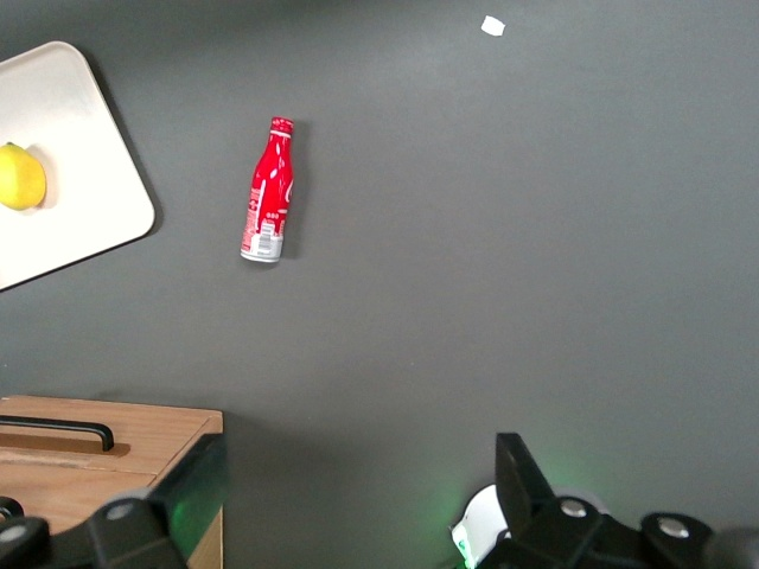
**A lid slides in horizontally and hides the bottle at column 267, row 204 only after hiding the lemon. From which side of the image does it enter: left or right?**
Left.

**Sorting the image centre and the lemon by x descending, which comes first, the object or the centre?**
The centre.

